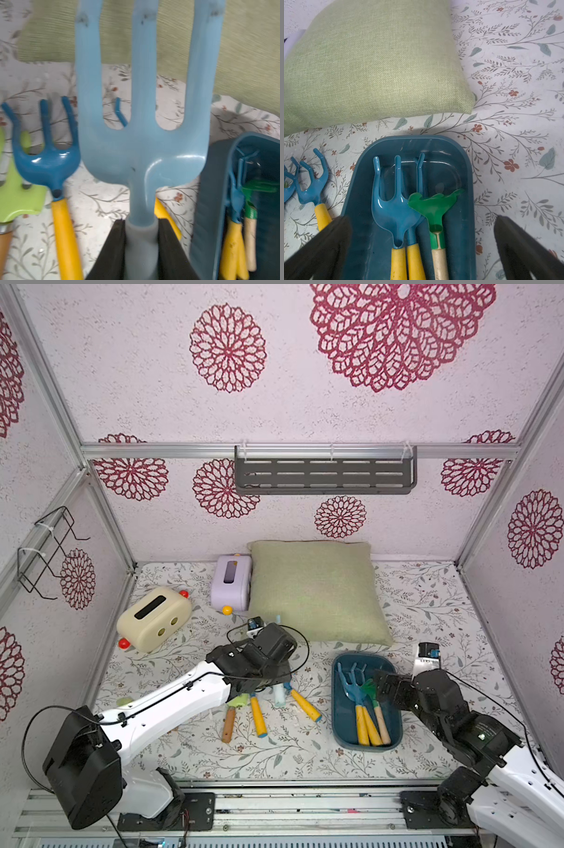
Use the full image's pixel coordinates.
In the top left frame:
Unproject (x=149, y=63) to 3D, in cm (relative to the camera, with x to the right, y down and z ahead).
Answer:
(0.4, -3.3, 7.3)

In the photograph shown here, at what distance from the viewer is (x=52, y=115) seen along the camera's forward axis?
0.201 metres

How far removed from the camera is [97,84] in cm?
8.2

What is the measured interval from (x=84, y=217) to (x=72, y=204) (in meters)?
0.023

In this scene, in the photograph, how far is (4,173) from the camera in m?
0.186

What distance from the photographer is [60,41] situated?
0.414ft

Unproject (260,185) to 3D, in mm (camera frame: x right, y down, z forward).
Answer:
(220, 78, 278)

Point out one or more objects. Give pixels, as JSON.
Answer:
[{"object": "rake", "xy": [143, 145]}]

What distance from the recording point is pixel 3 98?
187mm

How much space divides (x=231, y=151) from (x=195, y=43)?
17.7cm

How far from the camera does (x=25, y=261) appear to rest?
0.615 feet

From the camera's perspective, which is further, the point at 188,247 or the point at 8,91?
the point at 188,247

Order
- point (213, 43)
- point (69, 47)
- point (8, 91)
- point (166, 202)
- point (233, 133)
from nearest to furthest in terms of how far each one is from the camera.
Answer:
point (213, 43) < point (69, 47) < point (8, 91) < point (166, 202) < point (233, 133)

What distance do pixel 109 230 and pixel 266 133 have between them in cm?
34.2

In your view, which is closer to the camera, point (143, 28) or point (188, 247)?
point (143, 28)

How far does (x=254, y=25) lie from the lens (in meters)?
0.138

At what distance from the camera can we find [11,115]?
0.613 ft

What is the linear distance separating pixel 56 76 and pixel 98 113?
0.524 ft
